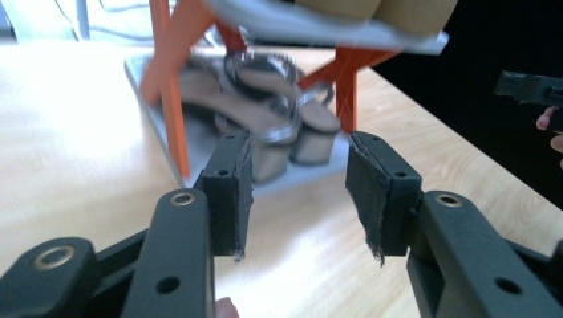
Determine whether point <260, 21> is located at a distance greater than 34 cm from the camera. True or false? False
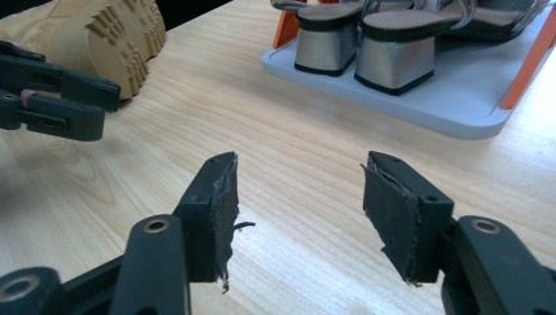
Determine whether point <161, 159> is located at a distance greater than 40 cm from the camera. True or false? False
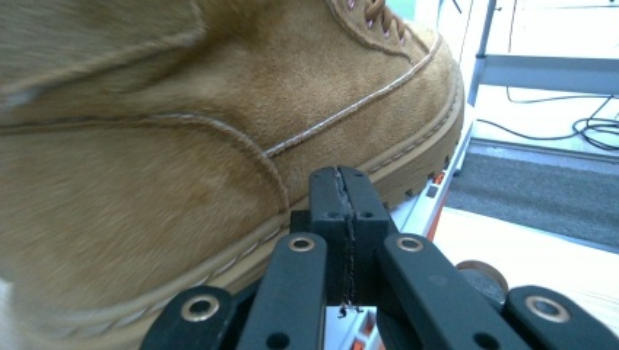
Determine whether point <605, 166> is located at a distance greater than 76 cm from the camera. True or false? True
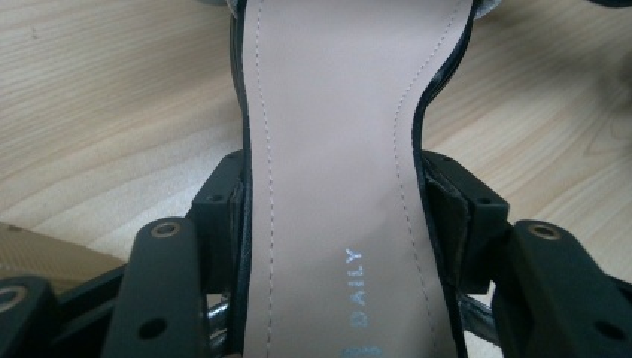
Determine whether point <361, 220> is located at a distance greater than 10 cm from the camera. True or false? False
